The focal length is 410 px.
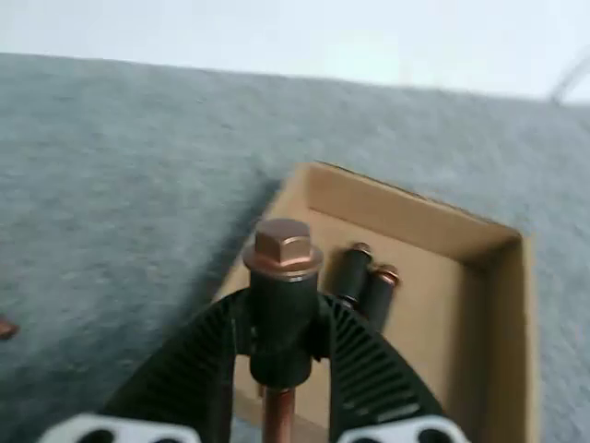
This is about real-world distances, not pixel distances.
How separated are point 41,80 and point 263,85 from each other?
0.650 feet

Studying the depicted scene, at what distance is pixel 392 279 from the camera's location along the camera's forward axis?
0.256 m

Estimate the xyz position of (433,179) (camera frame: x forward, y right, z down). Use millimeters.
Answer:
(363, 110, -37)

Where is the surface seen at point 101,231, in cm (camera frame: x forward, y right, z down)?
(26.2, -12.9, 0.6)

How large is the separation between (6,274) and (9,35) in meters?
0.269

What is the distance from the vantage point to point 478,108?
47.5 cm

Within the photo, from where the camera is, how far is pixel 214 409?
0.081 meters

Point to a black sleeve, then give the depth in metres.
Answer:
(279, 318), 0.111 metres

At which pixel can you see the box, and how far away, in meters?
(406, 217), 0.286 meters

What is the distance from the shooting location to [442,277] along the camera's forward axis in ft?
0.933

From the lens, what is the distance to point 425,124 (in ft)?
1.407

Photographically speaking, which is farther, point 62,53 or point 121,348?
point 62,53

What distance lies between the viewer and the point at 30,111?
33.4 centimetres

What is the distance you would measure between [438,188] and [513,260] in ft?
0.347

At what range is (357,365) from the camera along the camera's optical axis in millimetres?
94

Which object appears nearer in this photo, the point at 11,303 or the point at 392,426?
the point at 392,426

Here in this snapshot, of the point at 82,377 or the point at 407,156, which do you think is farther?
the point at 407,156

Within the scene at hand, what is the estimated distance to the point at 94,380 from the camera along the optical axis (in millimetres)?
200

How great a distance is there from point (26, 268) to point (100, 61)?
24.9 cm
